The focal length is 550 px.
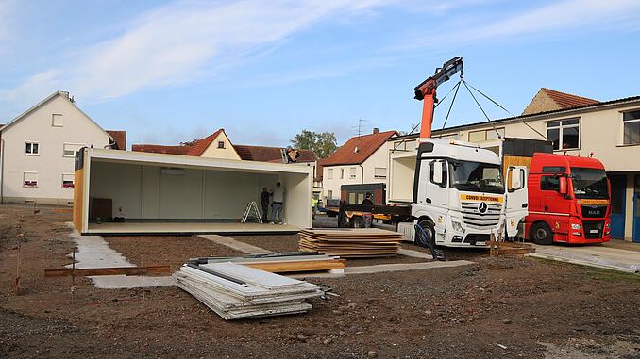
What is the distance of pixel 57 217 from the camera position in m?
26.9

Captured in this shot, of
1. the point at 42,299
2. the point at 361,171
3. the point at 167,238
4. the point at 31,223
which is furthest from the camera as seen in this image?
the point at 361,171

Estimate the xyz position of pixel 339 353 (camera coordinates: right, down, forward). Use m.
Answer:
(0.20, 1.82, 5.72)

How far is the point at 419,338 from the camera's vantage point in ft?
21.0

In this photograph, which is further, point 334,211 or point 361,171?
point 361,171

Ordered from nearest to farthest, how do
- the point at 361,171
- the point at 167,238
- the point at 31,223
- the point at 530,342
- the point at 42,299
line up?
the point at 530,342
the point at 42,299
the point at 167,238
the point at 31,223
the point at 361,171

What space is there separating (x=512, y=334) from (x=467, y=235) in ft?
27.0

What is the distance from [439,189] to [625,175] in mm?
11270

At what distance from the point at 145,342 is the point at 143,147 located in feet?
182

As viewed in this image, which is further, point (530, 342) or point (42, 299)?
point (42, 299)

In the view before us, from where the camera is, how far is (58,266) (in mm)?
10792

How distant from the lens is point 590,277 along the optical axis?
1101 centimetres

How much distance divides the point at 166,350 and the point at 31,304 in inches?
119

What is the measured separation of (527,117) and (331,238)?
589 inches

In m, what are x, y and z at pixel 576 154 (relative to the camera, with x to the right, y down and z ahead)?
(10.50, -1.04, 22.78)

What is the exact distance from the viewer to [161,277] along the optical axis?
9987 millimetres

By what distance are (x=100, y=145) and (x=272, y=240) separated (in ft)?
105

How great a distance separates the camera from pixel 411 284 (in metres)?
10.2

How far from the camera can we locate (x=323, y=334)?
651cm

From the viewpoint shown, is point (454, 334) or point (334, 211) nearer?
point (454, 334)

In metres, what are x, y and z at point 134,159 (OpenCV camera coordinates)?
(-5.86, -0.63, 17.32)

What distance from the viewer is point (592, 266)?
1246 cm

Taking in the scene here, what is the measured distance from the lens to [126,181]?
73.3 feet
